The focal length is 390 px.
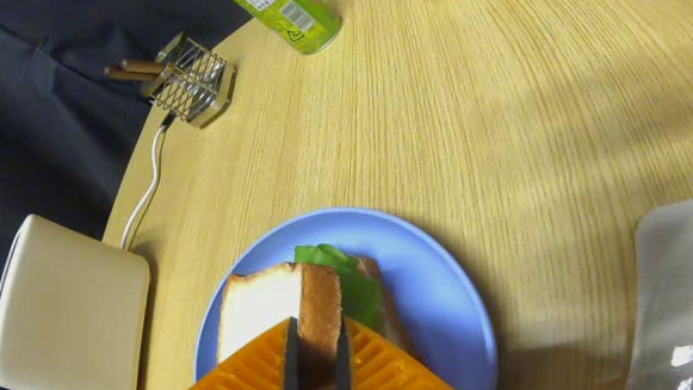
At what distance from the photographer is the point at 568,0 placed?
0.678ft

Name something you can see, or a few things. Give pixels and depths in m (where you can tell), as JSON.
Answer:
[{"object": "toaster", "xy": [70, 313], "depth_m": 0.288}, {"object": "blue plate", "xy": [439, 279], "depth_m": 0.179}, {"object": "leafy greens", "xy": [347, 274]}, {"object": "bread slice", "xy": [279, 303]}, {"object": "wooden table", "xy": [570, 78], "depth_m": 0.191}]

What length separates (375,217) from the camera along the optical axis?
8.05 inches

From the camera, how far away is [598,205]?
0.158 m

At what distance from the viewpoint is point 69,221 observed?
81.7 centimetres

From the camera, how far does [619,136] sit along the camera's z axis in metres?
0.161

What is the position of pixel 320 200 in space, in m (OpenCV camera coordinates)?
(-0.019, 0.005, 0.284)

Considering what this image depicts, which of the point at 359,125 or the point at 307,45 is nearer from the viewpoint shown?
the point at 359,125

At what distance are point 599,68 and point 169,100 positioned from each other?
45.9 centimetres

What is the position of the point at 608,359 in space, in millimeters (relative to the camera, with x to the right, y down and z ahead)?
(113, 83, 125)

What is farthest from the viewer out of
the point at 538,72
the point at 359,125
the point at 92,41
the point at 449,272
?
the point at 92,41

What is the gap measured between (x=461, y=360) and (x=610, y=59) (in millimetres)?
201

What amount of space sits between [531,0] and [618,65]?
0.325 ft

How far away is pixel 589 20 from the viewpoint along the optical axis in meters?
0.191

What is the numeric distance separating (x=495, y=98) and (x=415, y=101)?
2.44 inches

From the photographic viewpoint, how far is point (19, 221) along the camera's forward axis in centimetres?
69.7

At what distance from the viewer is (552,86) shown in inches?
7.78

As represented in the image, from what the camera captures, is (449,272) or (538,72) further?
(538,72)
